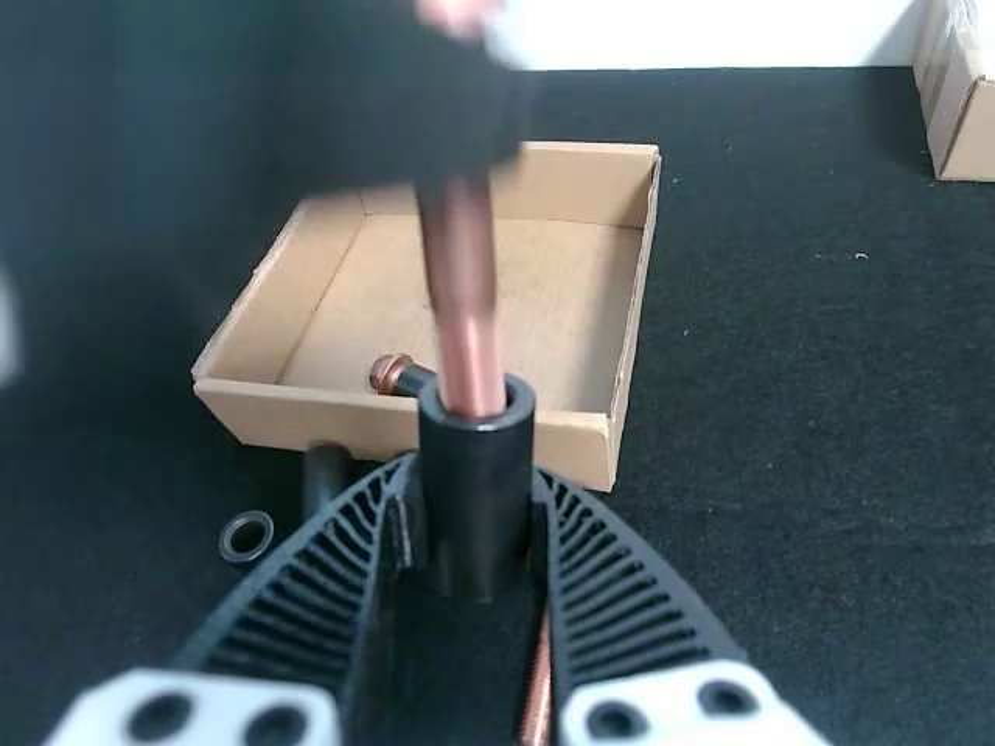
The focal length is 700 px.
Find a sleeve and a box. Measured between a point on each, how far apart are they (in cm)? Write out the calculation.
Sleeve: at (474, 442), depth ~ 10.9 cm
Box: at (597, 428), depth ~ 23.2 cm
Difference across the image ~ 3.9 cm
Depth difference = 23.2 - 10.9 = 12.3 cm
Distance = sqrt(difference across the image**2 + depth difference**2) = sqrt(3.9**2 + 12.3**2) = 12.9 cm
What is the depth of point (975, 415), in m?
0.247
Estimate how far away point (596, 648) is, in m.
0.087
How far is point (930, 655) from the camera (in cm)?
20.3
